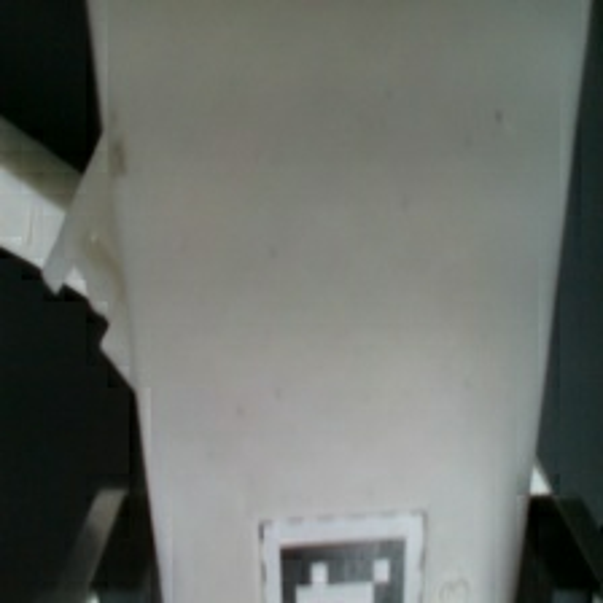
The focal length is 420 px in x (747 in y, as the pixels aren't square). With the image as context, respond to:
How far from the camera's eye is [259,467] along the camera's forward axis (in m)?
0.063

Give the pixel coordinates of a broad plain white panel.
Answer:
(310, 270)
